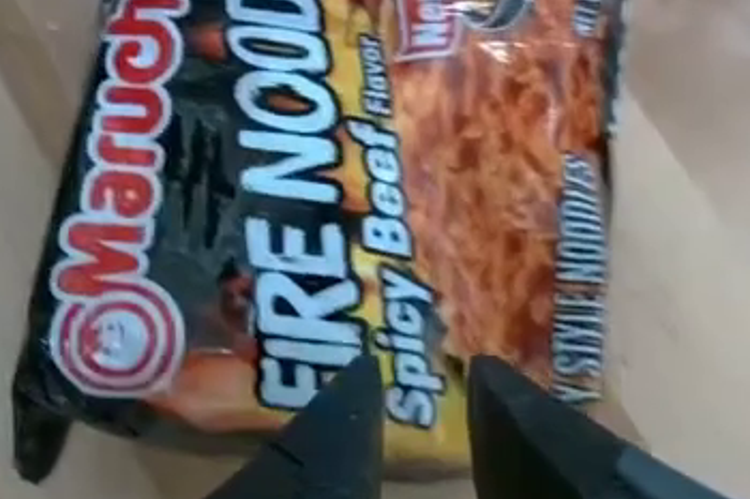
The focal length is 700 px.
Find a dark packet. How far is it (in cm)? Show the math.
Pixel: (333, 172)
Edge pixels: (58, 188), (609, 188)
Apparent span = 609 − 58 = 551 px
Physical span ≈ 10.2 cm
Depth = focal length × physical span ÷ apparent span = 700 × 10.2 ÷ 551 = 13.0 cm
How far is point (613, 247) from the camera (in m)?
0.167
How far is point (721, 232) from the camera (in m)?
0.167
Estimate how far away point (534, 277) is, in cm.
13.0
